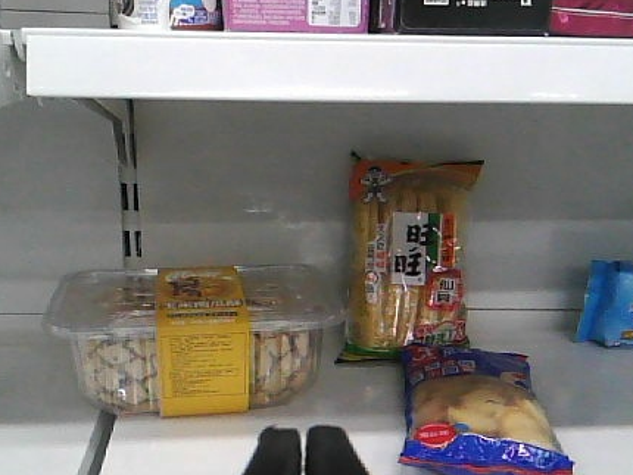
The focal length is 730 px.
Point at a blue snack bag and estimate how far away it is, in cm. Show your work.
Pixel: (476, 421)
Edge pixels: (407, 412), (545, 417)
Apparent size = sqrt((545 - 407)^2 + (417 - 412)^2) = 138 px
True size: about 10.4 cm
Distance from the camera = focal length * true size / apparent size = 730 * 10.4 / 138 = 55.0 cm
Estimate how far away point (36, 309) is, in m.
0.777
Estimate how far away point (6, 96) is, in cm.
36.0
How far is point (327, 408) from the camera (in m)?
0.633
